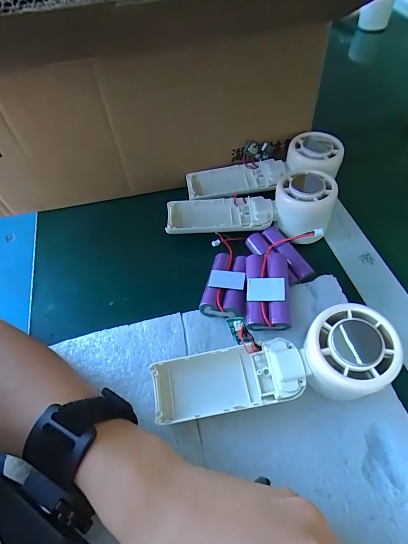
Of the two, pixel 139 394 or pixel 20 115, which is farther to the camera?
pixel 20 115

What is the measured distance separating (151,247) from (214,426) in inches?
8.73

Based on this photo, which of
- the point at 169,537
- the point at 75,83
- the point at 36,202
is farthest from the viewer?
the point at 36,202

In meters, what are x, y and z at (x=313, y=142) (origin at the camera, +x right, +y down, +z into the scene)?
(0.120, -0.141, 0.360)

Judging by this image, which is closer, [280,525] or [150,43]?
[280,525]

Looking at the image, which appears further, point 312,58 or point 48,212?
point 48,212

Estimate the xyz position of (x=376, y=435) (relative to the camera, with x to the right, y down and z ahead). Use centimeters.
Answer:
(11.9, 11.3, 22.9)

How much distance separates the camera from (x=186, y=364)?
244 millimetres

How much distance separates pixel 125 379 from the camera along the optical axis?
0.26 meters

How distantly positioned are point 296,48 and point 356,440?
12.33 inches

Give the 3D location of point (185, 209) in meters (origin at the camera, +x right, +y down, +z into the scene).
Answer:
(-0.020, -0.068, 0.360)

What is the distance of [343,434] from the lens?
0.751 ft

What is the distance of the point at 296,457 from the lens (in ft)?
0.73

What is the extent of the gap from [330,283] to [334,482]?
0.15 metres

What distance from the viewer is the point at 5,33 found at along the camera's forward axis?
190mm

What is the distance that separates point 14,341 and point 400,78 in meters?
1.01

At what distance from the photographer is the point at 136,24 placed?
0.20 meters

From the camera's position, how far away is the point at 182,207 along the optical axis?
14.08 inches

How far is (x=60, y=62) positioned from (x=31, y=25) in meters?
0.06

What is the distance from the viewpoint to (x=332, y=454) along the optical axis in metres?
0.22

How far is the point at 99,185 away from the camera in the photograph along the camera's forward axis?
0.37 m

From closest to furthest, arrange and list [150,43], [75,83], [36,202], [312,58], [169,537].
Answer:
[169,537] < [150,43] < [75,83] < [312,58] < [36,202]

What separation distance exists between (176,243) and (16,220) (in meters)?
1.16
